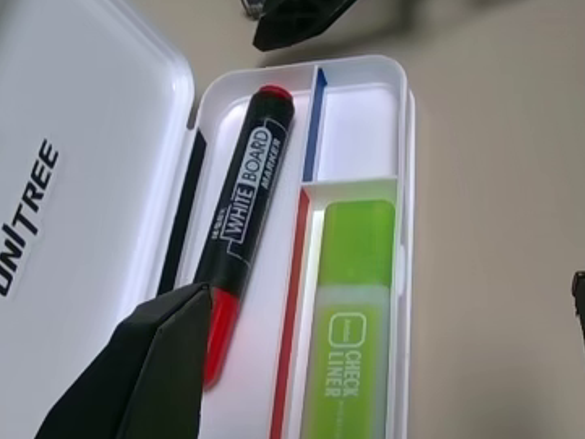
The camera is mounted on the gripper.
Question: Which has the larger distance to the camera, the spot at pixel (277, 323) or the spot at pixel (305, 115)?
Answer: the spot at pixel (305, 115)

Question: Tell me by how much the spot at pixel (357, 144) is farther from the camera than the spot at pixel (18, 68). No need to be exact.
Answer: 4 cm

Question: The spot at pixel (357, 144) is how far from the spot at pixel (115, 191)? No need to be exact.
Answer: 9 cm

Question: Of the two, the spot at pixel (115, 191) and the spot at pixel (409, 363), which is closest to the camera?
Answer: the spot at pixel (409, 363)

